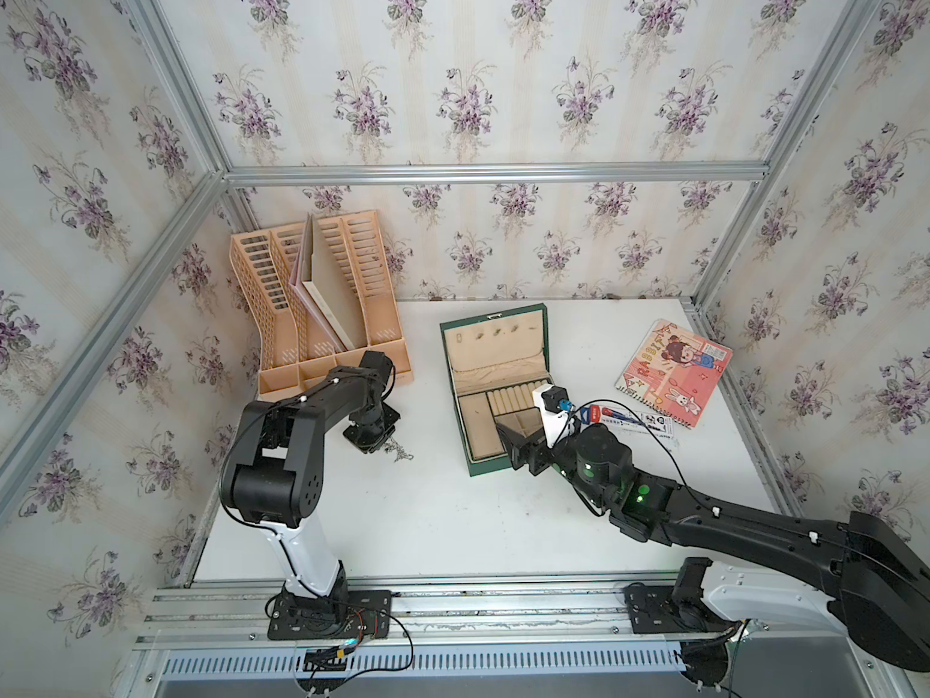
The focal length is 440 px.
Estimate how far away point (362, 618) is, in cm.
73.4
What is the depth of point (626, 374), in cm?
106.4
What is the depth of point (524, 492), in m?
0.888
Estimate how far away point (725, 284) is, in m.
1.177
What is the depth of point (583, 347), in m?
1.132
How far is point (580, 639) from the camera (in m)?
0.726
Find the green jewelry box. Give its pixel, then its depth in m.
(496, 358), 0.903 m
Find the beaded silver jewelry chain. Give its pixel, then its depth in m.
(392, 445), 0.951 m
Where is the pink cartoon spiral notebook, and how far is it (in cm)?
(674, 371), 107.6 cm
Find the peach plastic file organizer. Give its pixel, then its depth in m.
(306, 350), 1.097 m
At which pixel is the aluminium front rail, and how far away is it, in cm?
(568, 615), 76.1 cm
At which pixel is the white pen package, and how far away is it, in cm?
(659, 426), 96.9 cm
